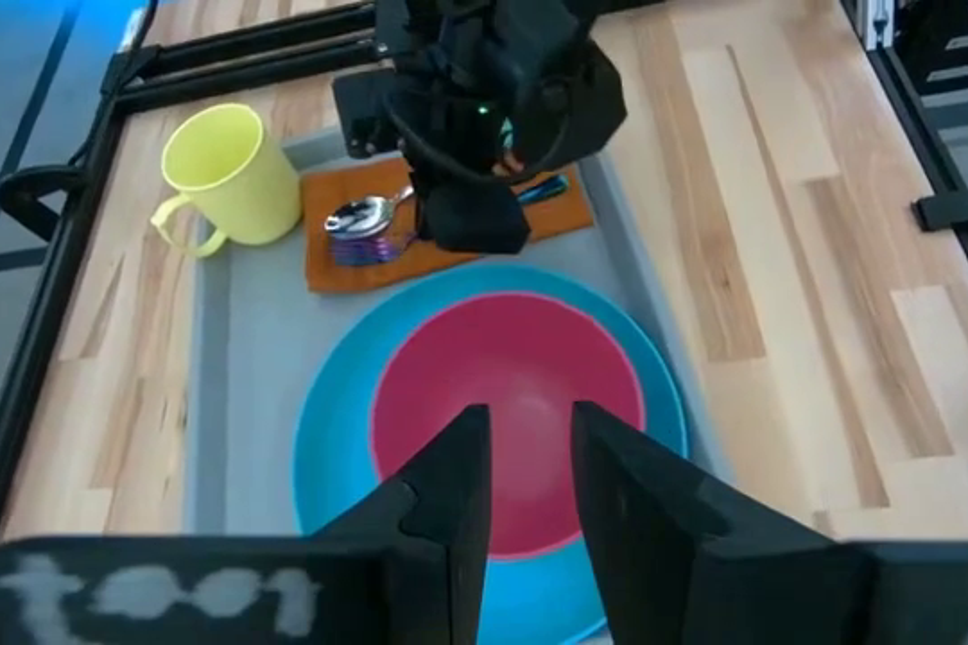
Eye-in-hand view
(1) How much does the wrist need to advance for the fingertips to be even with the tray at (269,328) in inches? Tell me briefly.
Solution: 13.7 in in the pointing direction.
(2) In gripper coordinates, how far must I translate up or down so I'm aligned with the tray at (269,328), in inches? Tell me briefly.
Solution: It's 4.2 in down.
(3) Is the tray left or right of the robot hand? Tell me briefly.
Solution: I'd say left.
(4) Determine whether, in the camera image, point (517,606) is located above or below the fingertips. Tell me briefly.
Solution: Point (517,606) appears below the fingertips in the camera image.
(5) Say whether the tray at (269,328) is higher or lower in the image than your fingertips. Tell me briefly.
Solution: In the image, the tray at (269,328) appears higher than the fingertips.
